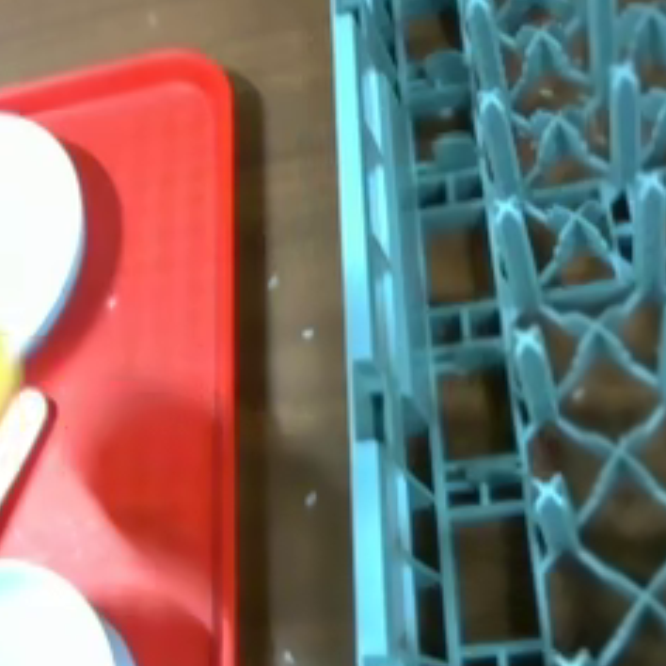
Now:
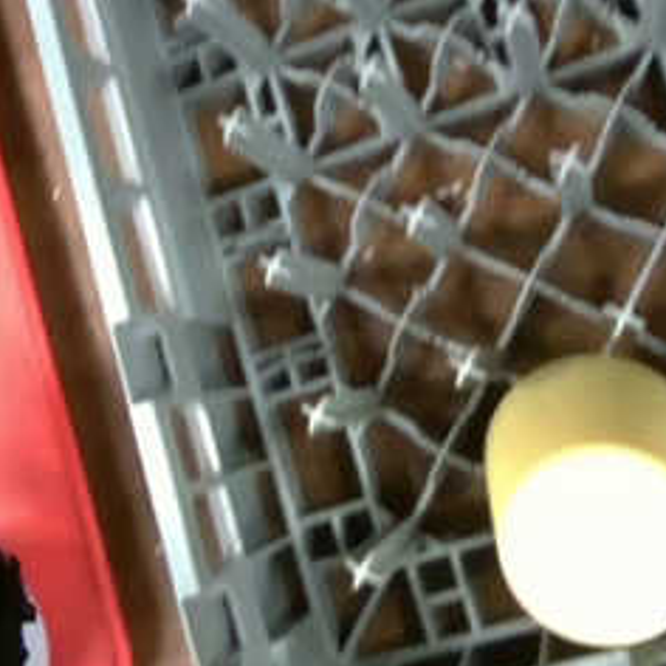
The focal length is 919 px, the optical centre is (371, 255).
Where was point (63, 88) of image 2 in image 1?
[353, 158]
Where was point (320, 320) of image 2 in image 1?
[523, 440]
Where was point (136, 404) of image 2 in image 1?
[361, 443]
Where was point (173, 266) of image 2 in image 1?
[401, 344]
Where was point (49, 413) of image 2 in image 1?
[211, 486]
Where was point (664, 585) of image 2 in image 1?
out of view
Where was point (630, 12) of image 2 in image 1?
out of view
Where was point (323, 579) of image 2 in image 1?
out of view
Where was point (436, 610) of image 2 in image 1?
out of view
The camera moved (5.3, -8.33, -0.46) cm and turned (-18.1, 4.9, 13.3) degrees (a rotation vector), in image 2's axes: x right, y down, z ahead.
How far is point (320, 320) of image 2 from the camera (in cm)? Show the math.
Same point in image 1: (523, 440)
Lens distortion: small
Without the rotation = (523, 440) rotated by (18.1, -4.9, -13.3) degrees = (447, 119)
Disparity in y = 119 − 320 = -201 px
Pixels from centre = 119 − 255 = -136 px
Depth = (focal length × move down − pixels from centre × move ahead) / disparity = (919 × (-8.33) − (-136) × (-0.46)) / (-201) = (-7655.27 − 62.56) / (-201) = -7717.83 / (-201) = 38.4 cm
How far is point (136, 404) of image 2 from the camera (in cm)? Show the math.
Same point in image 1: (361, 443)
Lens distortion: small
Without the rotation = (361, 443) rotated by (18.1, -4.9, -13.3) degrees = (292, 159)
Disparity in y = 159 − 404 = -245 px
Pixels from centre = 159 − 255 = -96 px
Depth = (focal length × move down − pixels from centre × move ahead) / disparity = (919 × (-8.33) − (-96) × (-0.46)) / (-245) = (-7655.27 − 44.16) / (-245) = -7699.43 / (-245) = 31.4 cm
